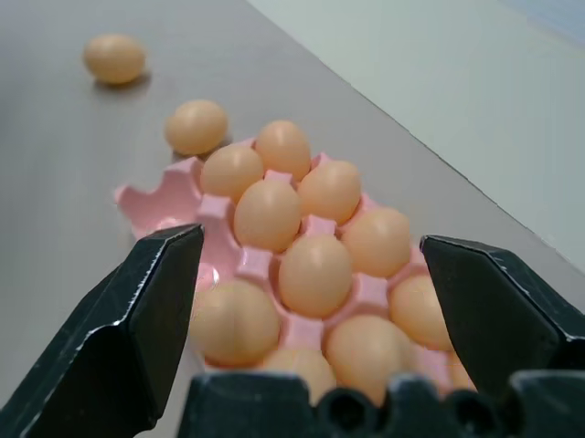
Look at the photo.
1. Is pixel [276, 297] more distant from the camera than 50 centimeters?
no
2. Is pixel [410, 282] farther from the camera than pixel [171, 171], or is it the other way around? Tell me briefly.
It's pixel [171, 171].
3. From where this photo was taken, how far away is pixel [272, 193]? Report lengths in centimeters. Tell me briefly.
Depth: 20.3 centimeters.
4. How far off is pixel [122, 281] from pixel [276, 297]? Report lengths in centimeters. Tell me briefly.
It comes to 12.5 centimeters.
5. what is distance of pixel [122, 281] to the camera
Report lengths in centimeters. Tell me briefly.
It's roughly 6.4 centimeters from the lens.
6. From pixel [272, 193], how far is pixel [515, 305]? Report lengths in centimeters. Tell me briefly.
Around 14.9 centimeters.
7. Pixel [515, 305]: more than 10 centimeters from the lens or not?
no
